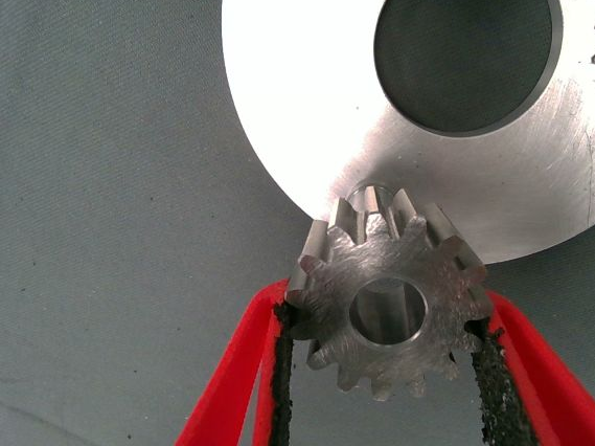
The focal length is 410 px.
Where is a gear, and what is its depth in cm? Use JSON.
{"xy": [393, 263], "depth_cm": 7.7}
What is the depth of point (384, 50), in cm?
11.7
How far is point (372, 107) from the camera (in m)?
0.117
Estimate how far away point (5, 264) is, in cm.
15.5
